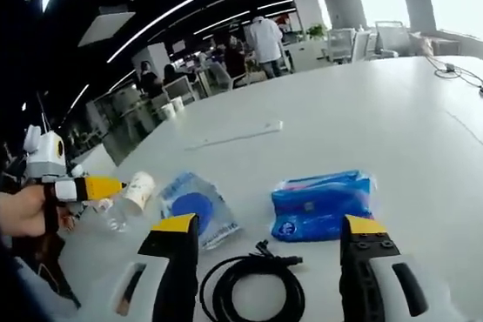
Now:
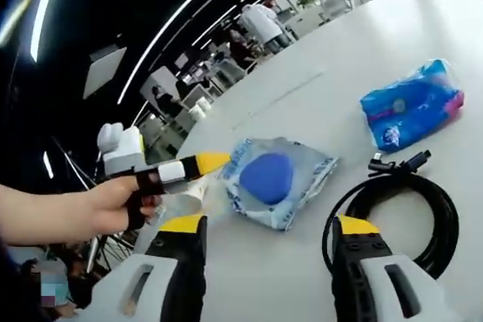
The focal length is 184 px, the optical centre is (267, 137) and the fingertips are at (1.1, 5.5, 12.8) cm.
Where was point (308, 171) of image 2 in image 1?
[217, 227]
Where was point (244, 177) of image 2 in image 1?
[176, 205]
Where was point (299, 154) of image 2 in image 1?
[218, 208]
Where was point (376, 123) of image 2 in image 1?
[282, 212]
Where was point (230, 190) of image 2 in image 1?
[163, 210]
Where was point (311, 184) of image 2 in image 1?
[213, 237]
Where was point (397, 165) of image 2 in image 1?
[272, 257]
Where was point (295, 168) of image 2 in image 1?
[211, 218]
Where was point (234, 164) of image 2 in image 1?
[173, 189]
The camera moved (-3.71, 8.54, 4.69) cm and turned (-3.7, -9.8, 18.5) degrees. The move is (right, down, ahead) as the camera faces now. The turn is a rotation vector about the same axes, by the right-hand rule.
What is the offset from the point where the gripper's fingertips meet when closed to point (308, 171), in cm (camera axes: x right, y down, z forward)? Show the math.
In image 1: (217, 227)
Lens distortion: too large to triangulate
Depth by eye ≈ 21.5 cm
Right of the camera ≈ 5.0 cm
Down from the camera ≈ 4.1 cm
Offset = (right, down, depth) − fingertips = (5.0, 4.1, 21.5) − (1.1, 5.5, 12.8) = (3.9, -1.4, 8.7) cm
Between the fingers? no
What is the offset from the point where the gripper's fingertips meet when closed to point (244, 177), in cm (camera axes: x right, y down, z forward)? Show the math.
In image 1: (176, 205)
Lens distortion: too large to triangulate
Depth by eye ≈ 28.6 cm
Right of the camera = (x − centre x) × depth / focal length = (244 − 267) × 28.6 / 184 = -3.6 cm
Down from the camera = (y − centre y) × depth / focal length = (177 − 137) × 28.6 / 184 = 6.2 cm
Offset = (right, down, depth) − fingertips = (-3.6, 6.2, 28.6) − (1.1, 5.5, 12.8) = (-4.7, 0.7, 15.8) cm
Between the fingers? no
